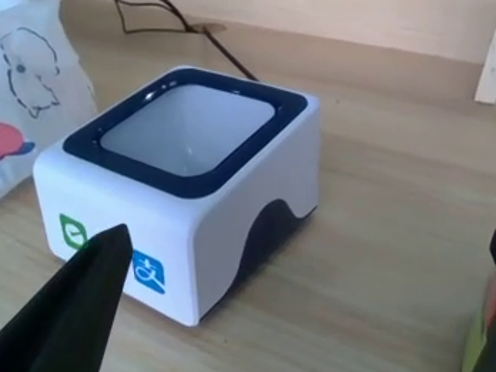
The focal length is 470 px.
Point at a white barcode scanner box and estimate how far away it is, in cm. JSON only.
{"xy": [220, 207], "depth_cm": 18.8}
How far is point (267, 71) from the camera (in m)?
0.446
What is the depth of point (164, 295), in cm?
20.5
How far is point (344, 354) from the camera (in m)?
0.214
